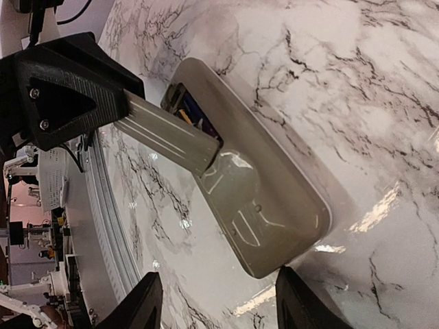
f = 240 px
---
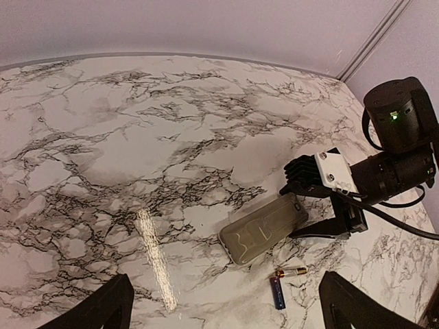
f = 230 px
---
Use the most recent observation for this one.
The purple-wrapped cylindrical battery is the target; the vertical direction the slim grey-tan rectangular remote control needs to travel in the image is down.
